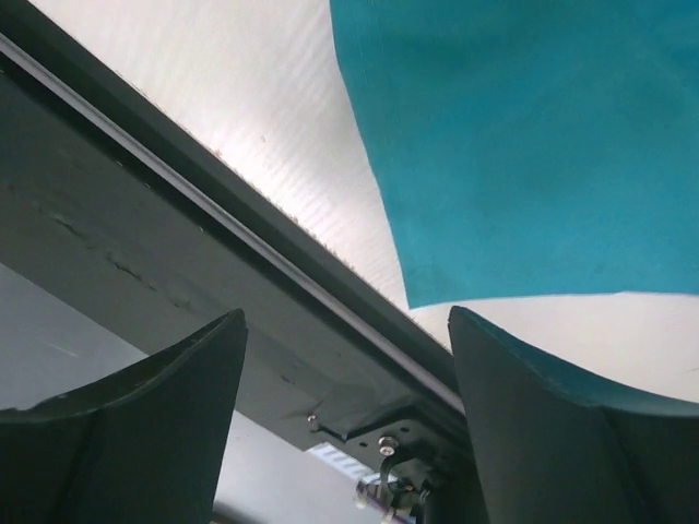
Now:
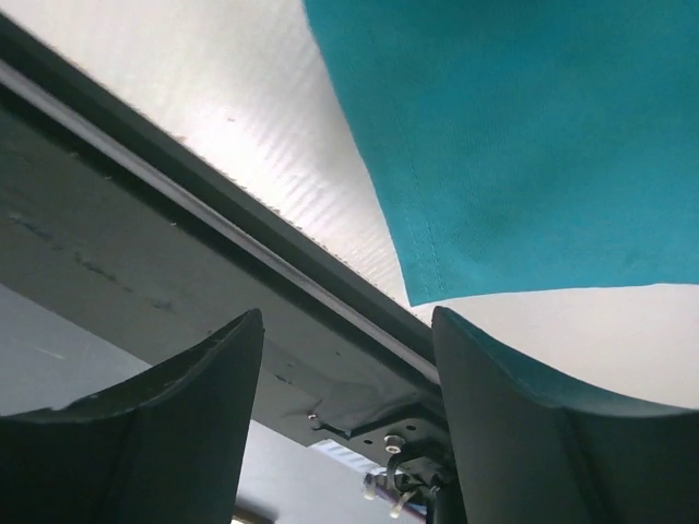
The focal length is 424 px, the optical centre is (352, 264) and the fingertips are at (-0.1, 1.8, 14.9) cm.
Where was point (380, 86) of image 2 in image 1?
[392, 117]
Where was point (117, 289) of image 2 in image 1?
[141, 288]
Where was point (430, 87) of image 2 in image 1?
[434, 119]
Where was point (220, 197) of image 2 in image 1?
[242, 206]
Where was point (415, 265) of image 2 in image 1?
[415, 271]
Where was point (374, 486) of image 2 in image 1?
[365, 494]
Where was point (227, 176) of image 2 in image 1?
[254, 187]
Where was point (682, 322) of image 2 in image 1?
[649, 329]
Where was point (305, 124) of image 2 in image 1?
[326, 146]
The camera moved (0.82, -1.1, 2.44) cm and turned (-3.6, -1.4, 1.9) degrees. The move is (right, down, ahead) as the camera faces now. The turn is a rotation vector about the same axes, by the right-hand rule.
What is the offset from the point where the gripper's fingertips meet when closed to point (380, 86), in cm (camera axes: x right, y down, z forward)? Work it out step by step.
Same point in image 1: (392, 117)
Lens distortion: small
Corrected for the turn = (392, 117) rotated by (3.6, 1.4, -1.9) degrees = (398, 85)
Parallax in x = 398 - 380 = 18 px
Pixels from centre = 398 - 352 = 46 px
Depth = (focal length × move right - pixels from centre × move ahead) / parallax = (424 × 0.82 - 46 × 2.44) / 18 = (347.68 - 112.24) / 18 = 235.44 / 18 = 13.1 cm
Right of the camera = (x - centre x) × depth / focal length = (380 - 352) × 13.1 / 424 = 0.9 cm
Down from the camera = (y - centre y) × depth / focal length = (86 - 264) × 13.1 / 424 = -5.5 cm
From the fingertips = (right, down, depth) - fingertips = (0.9, -5.5, 13.1) - (-0.1, 1.8, 14.9) = (1.0, -7.3, -1.8) cm
Is that point where the fingertips would close? no
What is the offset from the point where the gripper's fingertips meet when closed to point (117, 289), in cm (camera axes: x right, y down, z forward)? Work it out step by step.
Same point in image 1: (141, 288)
Lens distortion: small
Corrected for the turn = (141, 288) rotated by (3.6, 1.4, -1.9) degrees = (155, 268)
Parallax in x = 155 - 117 = 38 px
Pixels from centre = 155 - 352 = -197 px
Depth = (focal length × move right - pixels from centre × move ahead) / parallax = (424 × 0.82 - (-197) × 2.44) / 38 = (347.68 - (-480.68)) / 38 = 828.36 / 38 = 21.8 cm
Right of the camera = (x - centre x) × depth / focal length = (117 - 352) × 21.8 / 424 = -12.1 cm
Down from the camera = (y - centre y) × depth / focal length = (289 - 264) × 21.8 / 424 = 1.3 cm
From the fingertips = (right, down, depth) - fingertips = (-12.1, 1.3, 21.8) - (-0.1, 1.8, 14.9) = (-12.0, -0.5, 6.9) cm
Is that point where the fingertips would close? no
